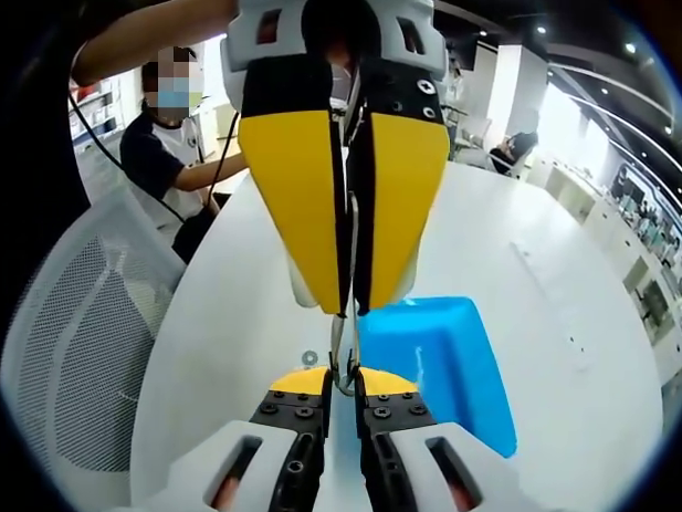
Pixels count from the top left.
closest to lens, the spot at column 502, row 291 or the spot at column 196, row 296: the spot at column 196, row 296
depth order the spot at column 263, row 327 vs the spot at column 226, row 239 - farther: the spot at column 226, row 239
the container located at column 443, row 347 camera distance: 22 centimetres
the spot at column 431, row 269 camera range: 31 centimetres
